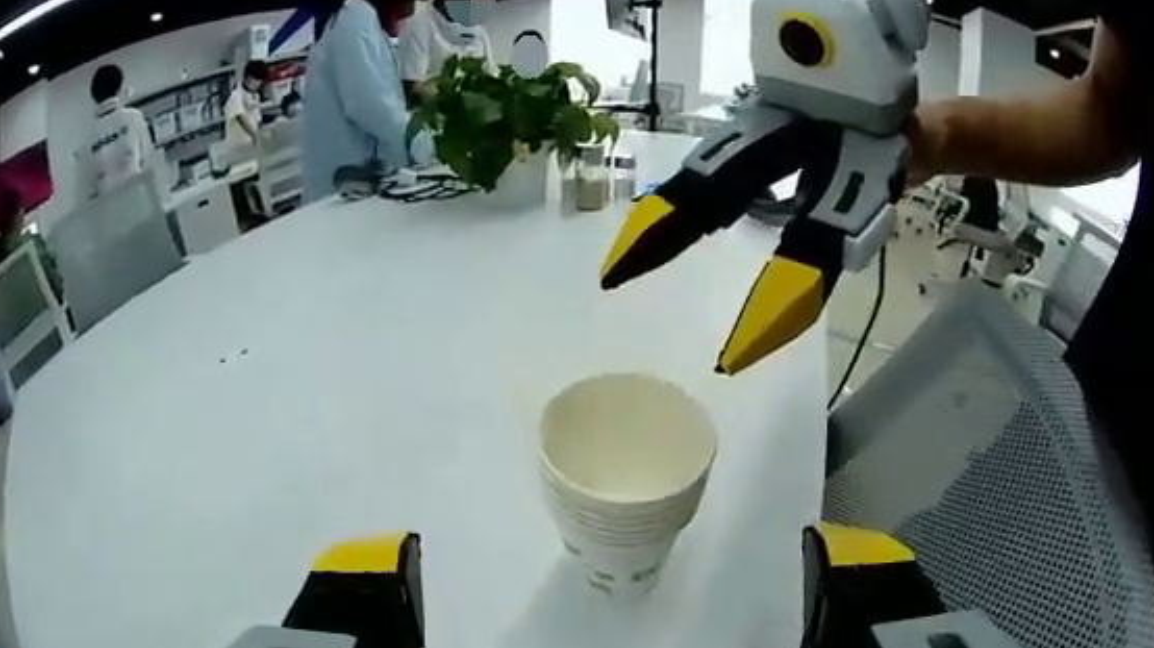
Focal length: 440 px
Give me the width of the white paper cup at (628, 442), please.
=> 6.1 cm
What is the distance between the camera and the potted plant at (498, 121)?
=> 66.1 cm
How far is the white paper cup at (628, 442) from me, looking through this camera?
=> 19.6 cm
